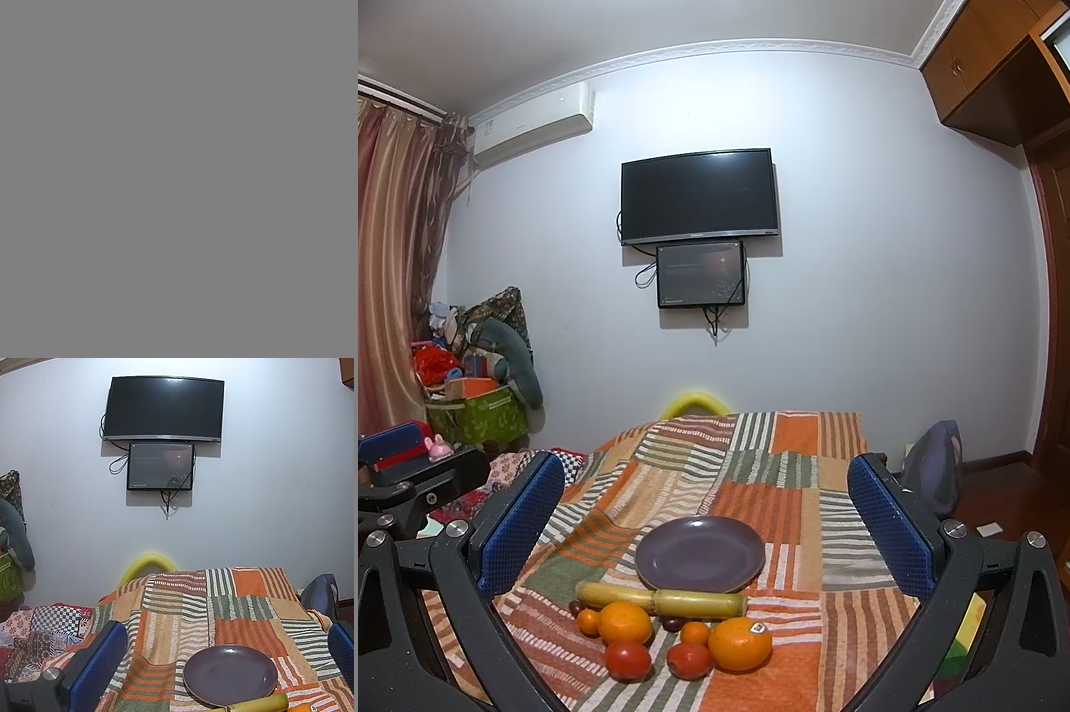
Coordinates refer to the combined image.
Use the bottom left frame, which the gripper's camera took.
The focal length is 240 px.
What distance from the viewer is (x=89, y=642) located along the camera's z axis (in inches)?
24.55

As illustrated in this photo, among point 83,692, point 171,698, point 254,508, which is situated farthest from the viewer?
point 254,508

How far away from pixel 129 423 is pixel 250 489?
0.890 m

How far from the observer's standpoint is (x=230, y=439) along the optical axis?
1477 millimetres

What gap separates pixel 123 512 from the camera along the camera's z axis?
1508 millimetres

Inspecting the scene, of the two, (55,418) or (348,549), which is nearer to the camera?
(55,418)

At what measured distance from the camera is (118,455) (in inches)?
57.02

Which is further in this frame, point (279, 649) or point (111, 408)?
point (111, 408)

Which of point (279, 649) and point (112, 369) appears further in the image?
point (112, 369)

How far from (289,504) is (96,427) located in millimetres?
1417

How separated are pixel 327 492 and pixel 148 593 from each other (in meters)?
1.573

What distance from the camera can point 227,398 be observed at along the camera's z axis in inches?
56.14

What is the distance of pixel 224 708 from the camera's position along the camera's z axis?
324mm

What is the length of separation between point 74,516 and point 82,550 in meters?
0.223

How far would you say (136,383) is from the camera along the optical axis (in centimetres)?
131.1

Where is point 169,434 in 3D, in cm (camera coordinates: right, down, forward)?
(-6.9, -60.4, 137.9)

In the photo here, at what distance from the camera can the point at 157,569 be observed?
155.3 centimetres

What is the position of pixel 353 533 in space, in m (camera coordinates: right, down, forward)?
(1.469, -0.041, 1.653)

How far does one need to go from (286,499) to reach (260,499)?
0.647 ft

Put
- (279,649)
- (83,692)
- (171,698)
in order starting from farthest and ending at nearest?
(279,649), (171,698), (83,692)

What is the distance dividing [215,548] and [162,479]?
56.4cm

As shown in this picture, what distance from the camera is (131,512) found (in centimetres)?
151.0

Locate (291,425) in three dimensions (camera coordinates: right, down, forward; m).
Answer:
(0.771, -0.809, 1.478)
